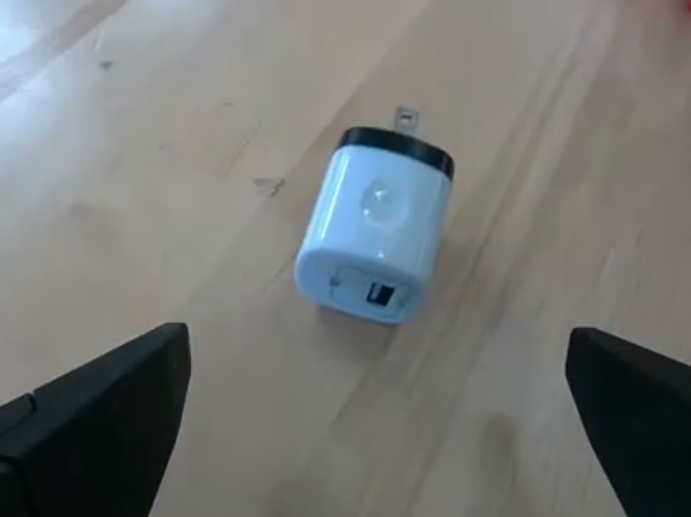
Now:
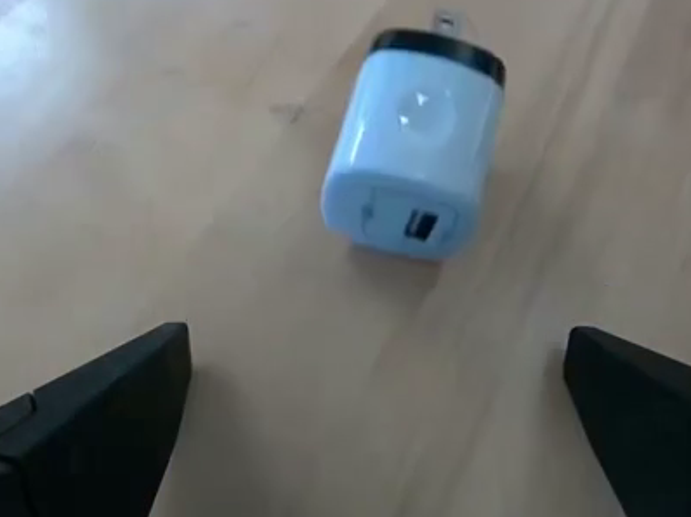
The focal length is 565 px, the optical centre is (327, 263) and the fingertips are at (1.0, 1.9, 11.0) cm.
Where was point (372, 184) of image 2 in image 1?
[338, 262]
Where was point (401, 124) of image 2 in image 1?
[364, 210]
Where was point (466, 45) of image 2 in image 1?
[420, 143]
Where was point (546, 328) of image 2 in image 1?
[490, 383]
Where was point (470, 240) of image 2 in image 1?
[422, 309]
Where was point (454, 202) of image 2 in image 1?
[407, 278]
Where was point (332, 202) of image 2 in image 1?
[304, 272]
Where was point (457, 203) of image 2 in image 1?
[410, 280]
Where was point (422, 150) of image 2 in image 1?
[381, 233]
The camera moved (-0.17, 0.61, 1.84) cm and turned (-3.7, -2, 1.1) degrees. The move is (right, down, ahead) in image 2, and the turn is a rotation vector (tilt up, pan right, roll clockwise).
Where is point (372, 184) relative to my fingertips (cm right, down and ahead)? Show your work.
In image 1: (338, 262)
Lens distortion: small
Without the rotation = (338, 262) rotated by (3.7, 2, -1.1) degrees = (357, 225)
Disparity in y = 225 − 184 = 41 px
Pixels from centre = 225 − 263 = -38 px
Depth = (focal length × move down − pixels from centre × move ahead) / disparity = (565 × 0.61 − (-38) × 1.84) / 41 = (344.65 − (-69.92)) / 41 = 414.57 / 41 = 10.1 cm
Right of the camera = (x − centre x) × depth / focal length = (372 − 327) × 10.1 / 565 = 0.8 cm
Down from the camera = (y − centre y) × depth / focal length = (184 − 263) × 10.1 / 565 = -1.4 cm
Offset = (right, down, depth) − fingertips = (0.8, -1.4, 10.1) − (1.0, 1.9, 11.0) = (-0.2, -3.3, -0.9) cm
Between the fingers? no
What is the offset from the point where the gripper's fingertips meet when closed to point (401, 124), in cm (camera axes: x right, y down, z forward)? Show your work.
In image 1: (364, 210)
Lens distortion: small
Without the rotation = (364, 210) rotated by (3.7, 2, -1.1) degrees = (383, 172)
Disparity in y = 172 − 124 = 48 px
Pixels from centre = 172 − 263 = -91 px
Depth = (focal length × move down − pixels from centre × move ahead) / disparity = (565 × 0.61 − (-91) × 1.84) / 48 = (344.65 − (-167.44)) / 48 = 512.09 / 48 = 10.7 cm
Right of the camera = (x − centre x) × depth / focal length = (401 − 327) × 10.7 / 565 = 1.4 cm
Down from the camera = (y − centre y) × depth / focal length = (124 − 263) × 10.7 / 565 = -2.6 cm
Offset = (right, down, depth) − fingertips = (1.4, -2.6, 10.7) − (1.0, 1.9, 11.0) = (0.4, -4.5, -0.3) cm
Between the fingers? no
